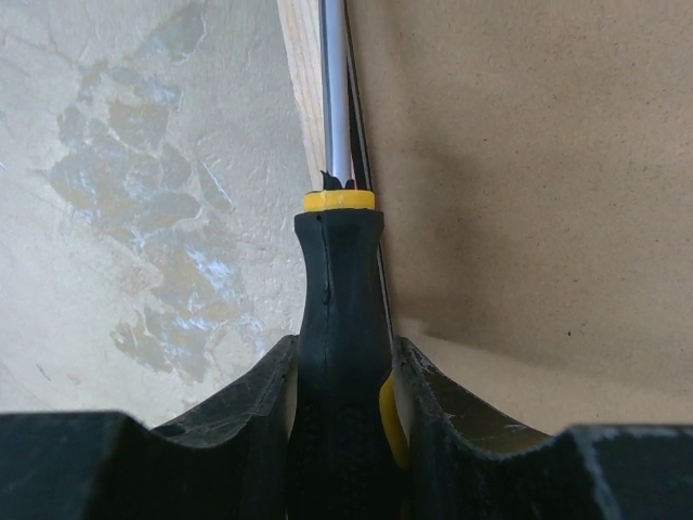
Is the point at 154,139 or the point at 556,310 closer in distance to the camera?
the point at 556,310

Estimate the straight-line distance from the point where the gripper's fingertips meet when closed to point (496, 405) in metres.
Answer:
0.056

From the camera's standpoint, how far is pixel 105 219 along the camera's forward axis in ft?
0.695

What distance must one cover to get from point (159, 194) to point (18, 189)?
0.286 feet

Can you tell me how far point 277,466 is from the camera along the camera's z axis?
100mm

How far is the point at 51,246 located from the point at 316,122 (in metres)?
0.172

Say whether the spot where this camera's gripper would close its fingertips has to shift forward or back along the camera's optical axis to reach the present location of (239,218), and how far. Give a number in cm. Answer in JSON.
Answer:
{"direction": "forward", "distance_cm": 3.5}

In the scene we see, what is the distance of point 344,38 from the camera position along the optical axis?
0.426 ft

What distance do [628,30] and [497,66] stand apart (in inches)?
1.22

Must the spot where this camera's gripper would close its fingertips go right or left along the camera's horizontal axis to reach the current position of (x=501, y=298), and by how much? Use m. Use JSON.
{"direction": "right", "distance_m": 0.048}

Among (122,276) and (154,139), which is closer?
(154,139)

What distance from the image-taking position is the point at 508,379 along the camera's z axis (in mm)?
155

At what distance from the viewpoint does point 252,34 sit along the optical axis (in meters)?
0.152

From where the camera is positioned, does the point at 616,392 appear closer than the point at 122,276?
Yes

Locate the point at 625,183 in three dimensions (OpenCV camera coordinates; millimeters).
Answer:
(72, -20, 119)

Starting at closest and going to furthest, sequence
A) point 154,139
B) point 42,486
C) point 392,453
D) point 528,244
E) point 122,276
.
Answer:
point 42,486, point 392,453, point 528,244, point 154,139, point 122,276

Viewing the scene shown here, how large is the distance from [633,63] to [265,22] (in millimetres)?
105

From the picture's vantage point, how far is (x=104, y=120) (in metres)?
0.190

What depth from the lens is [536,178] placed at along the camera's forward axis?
0.129 m

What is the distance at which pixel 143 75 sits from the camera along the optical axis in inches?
6.85

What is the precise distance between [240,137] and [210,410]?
0.362 feet

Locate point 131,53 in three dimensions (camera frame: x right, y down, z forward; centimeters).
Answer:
(-7.8, -7.5, 17.2)

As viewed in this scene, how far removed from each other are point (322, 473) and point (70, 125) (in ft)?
0.585

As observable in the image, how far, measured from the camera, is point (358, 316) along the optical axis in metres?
0.113

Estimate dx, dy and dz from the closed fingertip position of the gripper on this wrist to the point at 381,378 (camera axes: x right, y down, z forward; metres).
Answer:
(0.007, -0.001, -0.038)

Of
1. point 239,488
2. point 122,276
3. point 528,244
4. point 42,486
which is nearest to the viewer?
point 42,486

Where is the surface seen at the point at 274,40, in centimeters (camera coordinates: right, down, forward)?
(-2.3, -6.9, 15.0)
